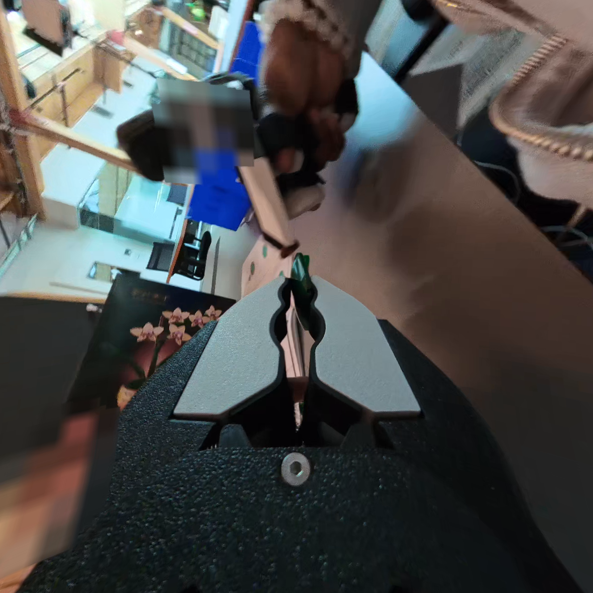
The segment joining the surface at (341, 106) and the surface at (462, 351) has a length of 20.5cm.
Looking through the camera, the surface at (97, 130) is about 480.8cm away.
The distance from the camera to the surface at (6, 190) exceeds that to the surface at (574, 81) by 384.2cm.
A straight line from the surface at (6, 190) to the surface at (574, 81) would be 626.6cm long.
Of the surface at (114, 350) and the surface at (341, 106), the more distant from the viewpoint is the surface at (114, 350).
